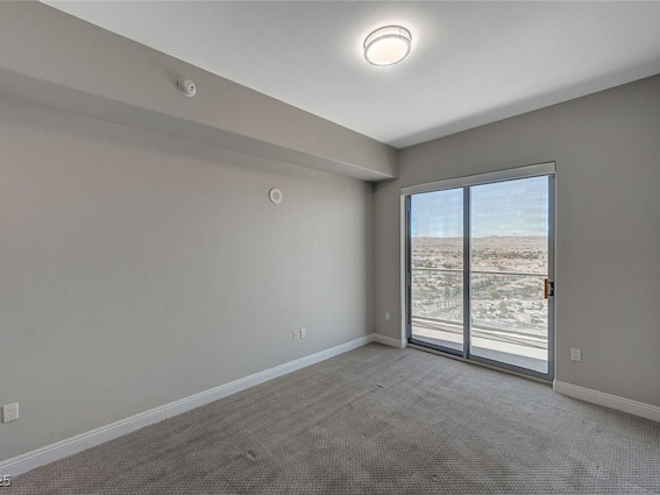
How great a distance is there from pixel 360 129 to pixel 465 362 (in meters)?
3.06

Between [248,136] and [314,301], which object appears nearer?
[248,136]

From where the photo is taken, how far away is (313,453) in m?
2.14

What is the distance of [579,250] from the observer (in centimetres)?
296

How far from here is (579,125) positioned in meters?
2.96

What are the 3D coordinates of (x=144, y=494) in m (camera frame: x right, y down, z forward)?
(-1.08, 1.44, 1.77)

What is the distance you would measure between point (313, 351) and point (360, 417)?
1.29m

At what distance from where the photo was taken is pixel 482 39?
2.09 meters

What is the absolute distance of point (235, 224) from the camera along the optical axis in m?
3.06

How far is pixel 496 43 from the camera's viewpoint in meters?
2.14

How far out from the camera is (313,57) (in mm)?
2253

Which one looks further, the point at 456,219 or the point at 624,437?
the point at 456,219

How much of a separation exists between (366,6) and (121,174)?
206 centimetres

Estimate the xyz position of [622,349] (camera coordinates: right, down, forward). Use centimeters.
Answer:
(249, 87, 276)

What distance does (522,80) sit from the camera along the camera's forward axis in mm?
2635

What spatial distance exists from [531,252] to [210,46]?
352 centimetres

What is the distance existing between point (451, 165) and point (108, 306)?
12.4 ft

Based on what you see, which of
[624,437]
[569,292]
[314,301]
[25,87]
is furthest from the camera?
[314,301]

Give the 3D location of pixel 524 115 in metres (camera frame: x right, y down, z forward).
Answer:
(1.98, -1.35, 3.27)

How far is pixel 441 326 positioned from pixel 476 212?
156cm

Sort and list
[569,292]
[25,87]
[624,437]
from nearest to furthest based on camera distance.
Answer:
[25,87] < [624,437] < [569,292]

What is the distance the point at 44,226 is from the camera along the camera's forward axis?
200 centimetres

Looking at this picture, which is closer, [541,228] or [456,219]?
[541,228]
